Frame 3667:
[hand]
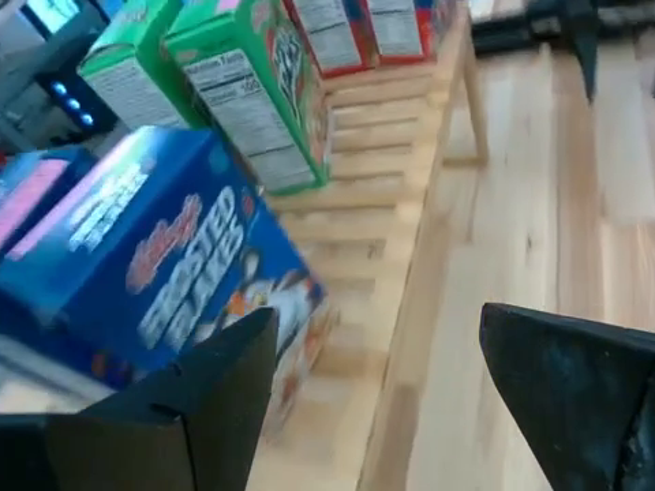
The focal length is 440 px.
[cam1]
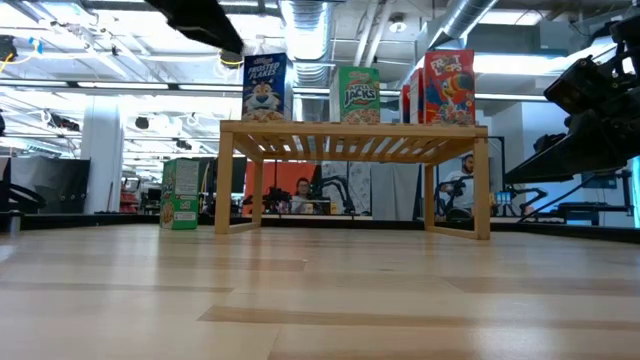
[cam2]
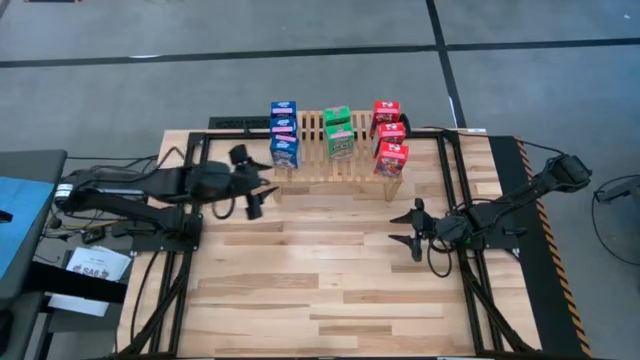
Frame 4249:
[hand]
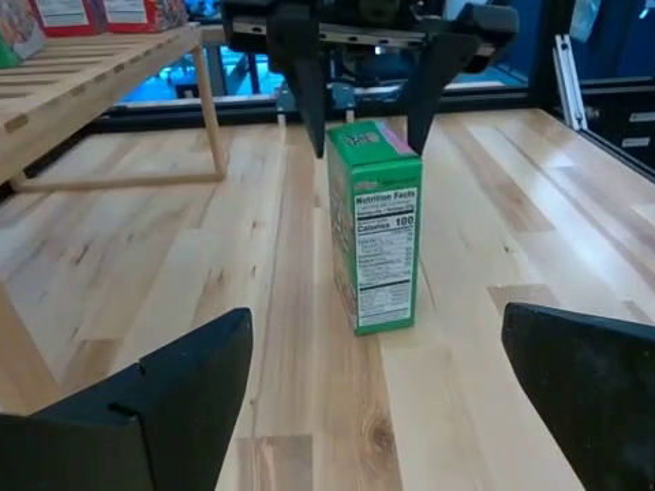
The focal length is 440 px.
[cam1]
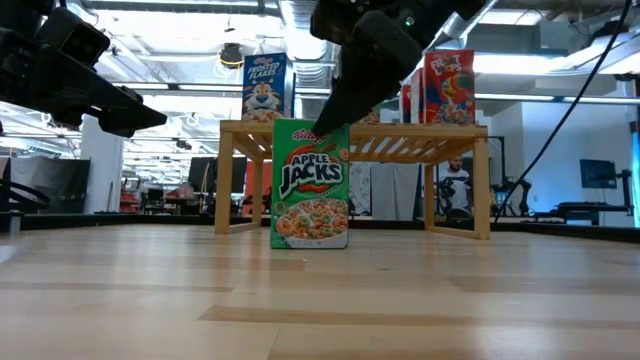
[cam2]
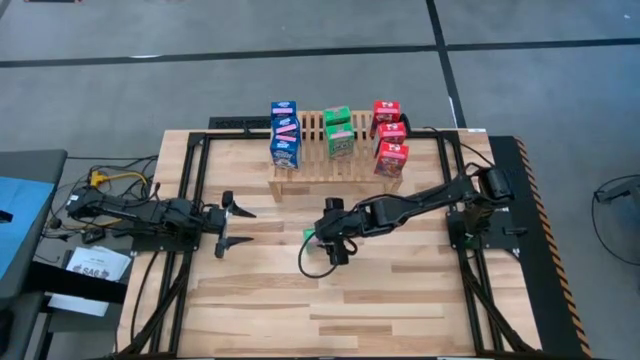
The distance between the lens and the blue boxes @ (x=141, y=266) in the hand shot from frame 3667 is 13 centimetres.
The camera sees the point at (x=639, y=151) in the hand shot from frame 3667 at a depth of 45 centimetres.
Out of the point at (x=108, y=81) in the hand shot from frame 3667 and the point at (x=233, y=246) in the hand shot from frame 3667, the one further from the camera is the point at (x=108, y=81) in the hand shot from frame 3667.
